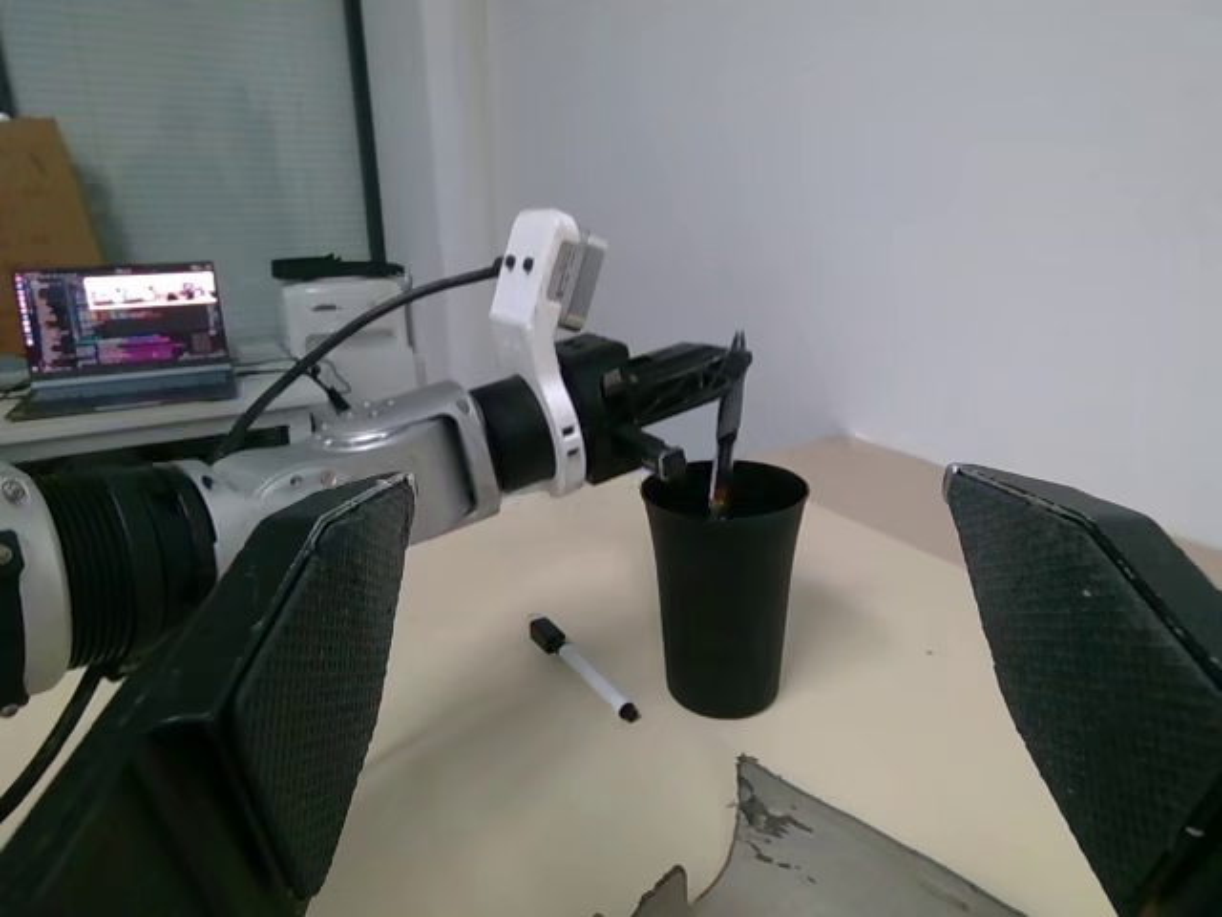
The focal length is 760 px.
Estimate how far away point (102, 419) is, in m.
1.037
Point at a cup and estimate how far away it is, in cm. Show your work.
Pixel: (724, 595)
Opposite edges: (724, 469), (724, 719)
Span in pixels = 719 - 469 = 250 px
Real span ≈ 12.6 cm
Depth = focal length * real span / span in pixels = 760 * 12.6 / 250 = 38.3 cm
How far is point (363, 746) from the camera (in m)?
0.082
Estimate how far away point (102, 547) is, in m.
0.213
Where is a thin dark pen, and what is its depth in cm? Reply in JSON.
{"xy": [726, 426], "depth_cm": 38.2}
